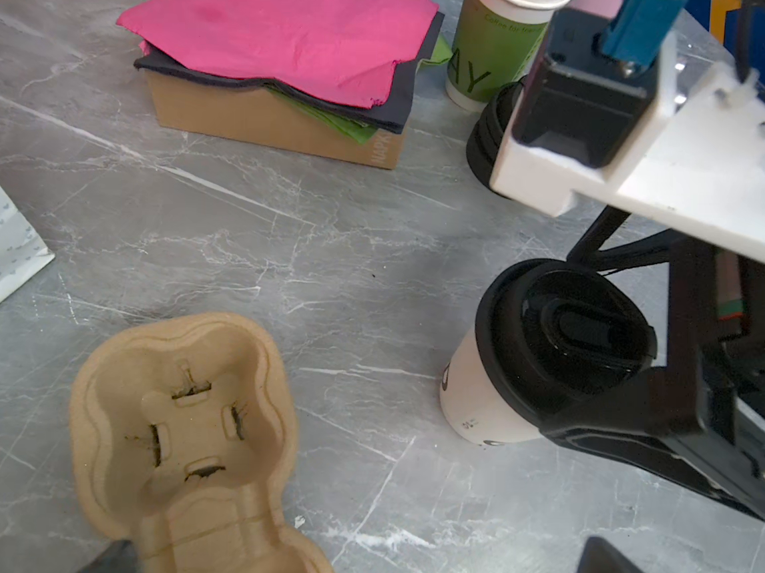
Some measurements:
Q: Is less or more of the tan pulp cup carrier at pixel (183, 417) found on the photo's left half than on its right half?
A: More.
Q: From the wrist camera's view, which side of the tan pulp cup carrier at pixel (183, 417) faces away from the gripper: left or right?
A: Left.
